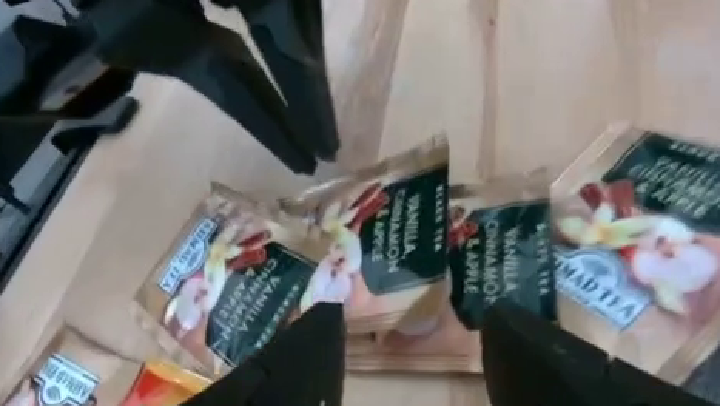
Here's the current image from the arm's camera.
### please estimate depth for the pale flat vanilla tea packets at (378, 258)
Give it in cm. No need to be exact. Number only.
16

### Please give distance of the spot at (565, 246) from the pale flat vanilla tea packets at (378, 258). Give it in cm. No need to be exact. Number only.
6

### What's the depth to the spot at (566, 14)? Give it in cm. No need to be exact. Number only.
22

